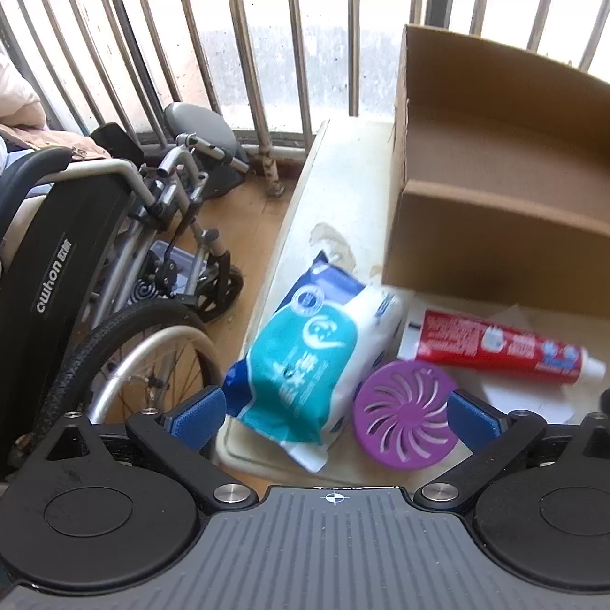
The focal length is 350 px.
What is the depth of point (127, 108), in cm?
87.4
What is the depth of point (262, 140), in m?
0.831
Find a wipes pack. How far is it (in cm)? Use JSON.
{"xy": [294, 384], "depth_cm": 18.6}
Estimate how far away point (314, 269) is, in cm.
22.3
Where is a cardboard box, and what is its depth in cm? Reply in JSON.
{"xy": [532, 176], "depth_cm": 33.3}
